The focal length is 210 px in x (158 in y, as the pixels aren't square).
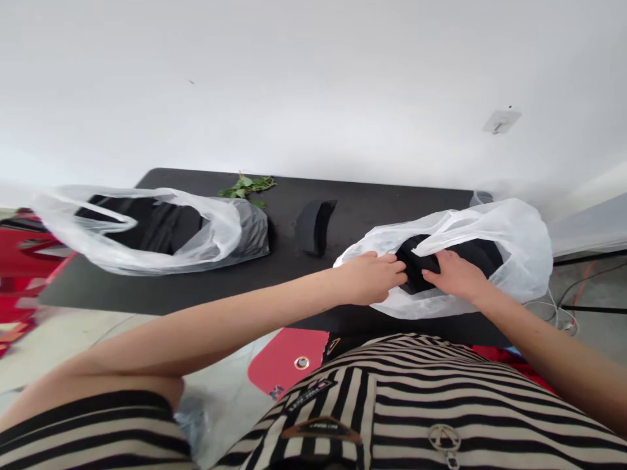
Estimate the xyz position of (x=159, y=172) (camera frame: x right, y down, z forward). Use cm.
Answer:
(-49.7, -28.0, 87.4)

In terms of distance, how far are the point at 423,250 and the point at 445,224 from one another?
89 millimetres

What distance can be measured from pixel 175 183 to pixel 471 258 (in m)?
0.956

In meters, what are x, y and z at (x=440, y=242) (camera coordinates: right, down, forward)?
(0.215, 0.018, 0.314)

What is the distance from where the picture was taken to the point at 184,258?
1.742 feet

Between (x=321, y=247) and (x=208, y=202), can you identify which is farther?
(x=321, y=247)

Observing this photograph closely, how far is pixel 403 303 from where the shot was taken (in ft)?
1.146

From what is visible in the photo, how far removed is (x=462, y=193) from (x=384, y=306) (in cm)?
53.8

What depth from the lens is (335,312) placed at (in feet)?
1.722

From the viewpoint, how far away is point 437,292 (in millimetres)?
345

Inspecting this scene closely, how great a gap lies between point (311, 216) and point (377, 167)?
283mm

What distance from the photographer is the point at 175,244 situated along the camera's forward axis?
60.9 cm

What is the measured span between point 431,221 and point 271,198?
52.9 centimetres

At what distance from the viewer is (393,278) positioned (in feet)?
0.973

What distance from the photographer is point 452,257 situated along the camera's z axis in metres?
0.328

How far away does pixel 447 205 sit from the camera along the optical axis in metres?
0.551

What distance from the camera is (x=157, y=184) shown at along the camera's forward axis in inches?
34.16

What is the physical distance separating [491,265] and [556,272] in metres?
1.442

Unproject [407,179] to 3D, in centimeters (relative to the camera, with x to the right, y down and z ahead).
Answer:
(28.9, -23.4, 59.5)
